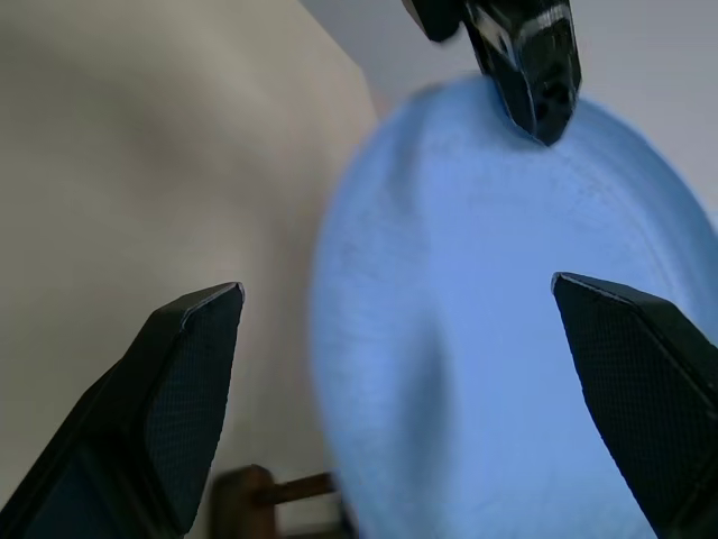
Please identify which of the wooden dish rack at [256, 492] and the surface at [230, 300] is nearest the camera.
The surface at [230, 300] is closer to the camera.
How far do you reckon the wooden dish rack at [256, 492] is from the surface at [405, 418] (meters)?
Best guess: 0.105 meters.
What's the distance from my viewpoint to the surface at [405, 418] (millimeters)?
It's 128 millimeters away.
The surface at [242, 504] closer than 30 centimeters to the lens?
Yes.
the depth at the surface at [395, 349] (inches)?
Approximately 5.2 inches.
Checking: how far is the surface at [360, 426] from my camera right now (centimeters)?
Around 12.7 centimeters.
